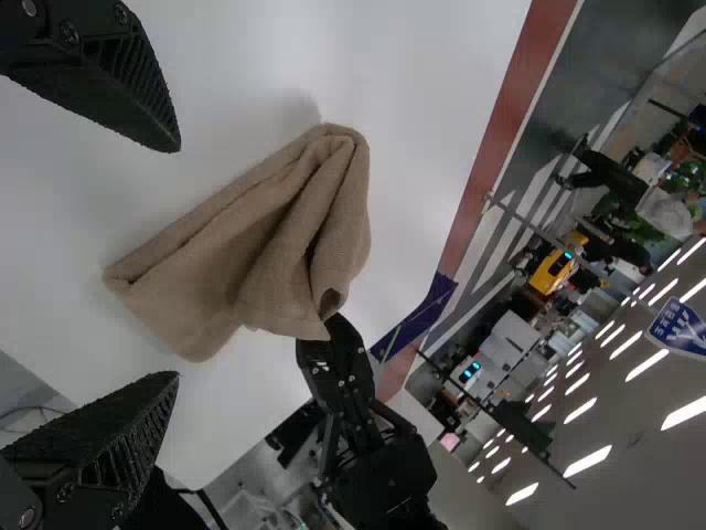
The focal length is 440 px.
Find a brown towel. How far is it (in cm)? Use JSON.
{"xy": [268, 254], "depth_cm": 38.0}
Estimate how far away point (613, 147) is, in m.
6.35
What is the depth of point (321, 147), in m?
0.38
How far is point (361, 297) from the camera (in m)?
0.70
